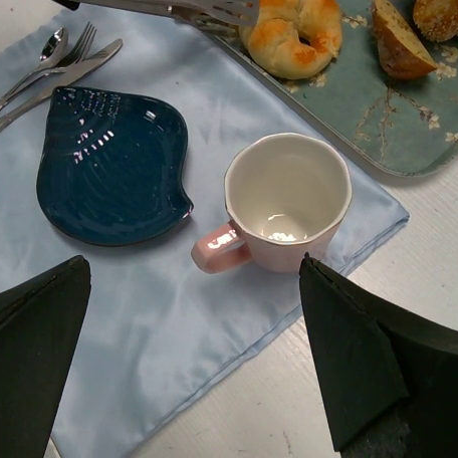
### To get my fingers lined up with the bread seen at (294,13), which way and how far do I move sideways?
Just about 0.09 meters to the right.

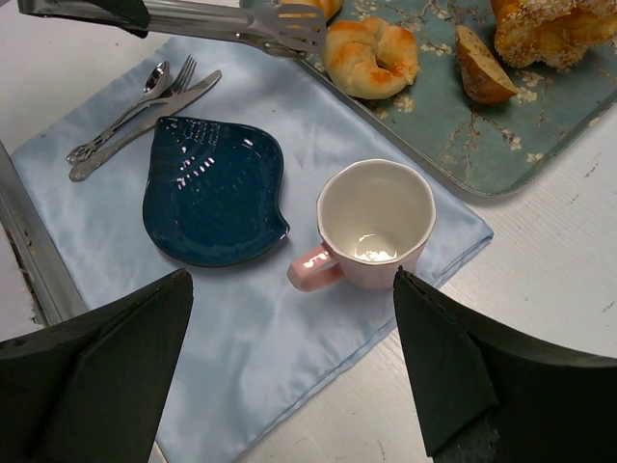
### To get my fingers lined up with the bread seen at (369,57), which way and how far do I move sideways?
Just about 0.07 meters to the right.

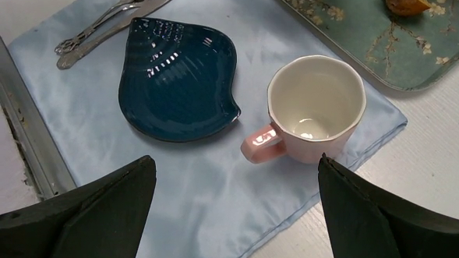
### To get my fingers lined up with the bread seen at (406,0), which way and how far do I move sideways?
Just about 0.19 meters to the right.

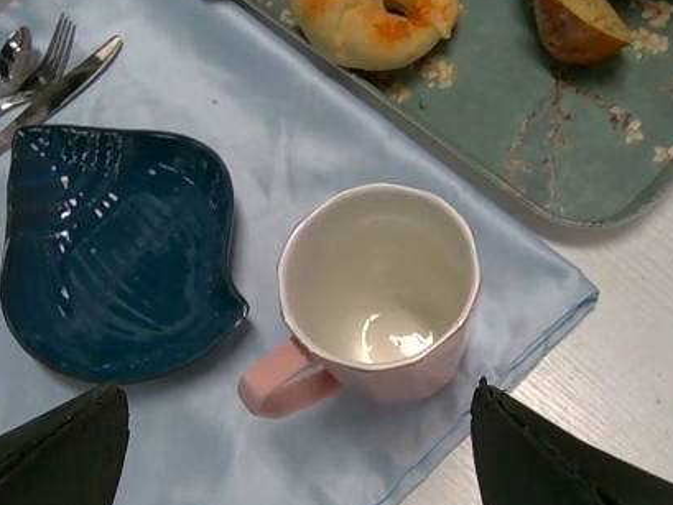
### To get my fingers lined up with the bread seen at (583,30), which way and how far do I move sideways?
Just about 0.15 meters to the right.

